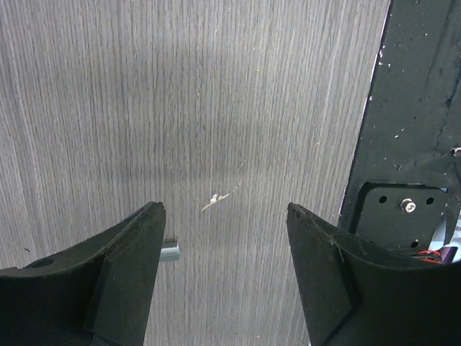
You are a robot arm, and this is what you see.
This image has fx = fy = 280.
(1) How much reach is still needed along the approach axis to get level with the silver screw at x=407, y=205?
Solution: 4.2 centimetres.
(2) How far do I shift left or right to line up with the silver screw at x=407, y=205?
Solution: 14.5 centimetres right.
